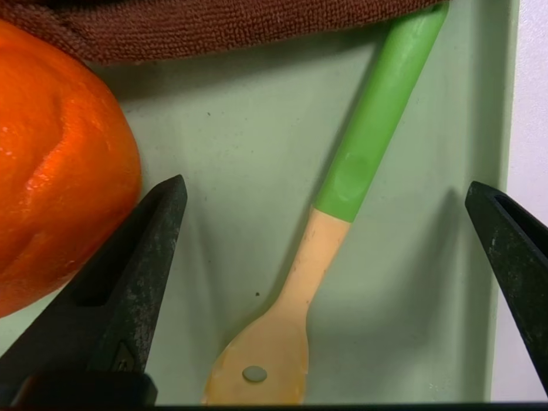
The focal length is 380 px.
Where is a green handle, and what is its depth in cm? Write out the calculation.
Location: (409, 41)
Opposite edges: (361, 97), (401, 115)
Span in the image = √((401 - 361)² + (115 - 97)²) = 44 px
Physical span ≈ 1.4 cm
Distance from the camera = focal length · physical span / span in the image = 380 · 1.4 / 44 = 12.1 cm
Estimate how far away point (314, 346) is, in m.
0.15
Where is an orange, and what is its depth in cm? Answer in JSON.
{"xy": [34, 159], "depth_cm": 7.4}
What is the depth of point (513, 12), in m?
0.12
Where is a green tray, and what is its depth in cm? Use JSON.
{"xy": [237, 113], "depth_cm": 12.9}
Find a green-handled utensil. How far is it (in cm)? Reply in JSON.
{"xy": [258, 374], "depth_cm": 15.0}
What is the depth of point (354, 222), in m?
0.14
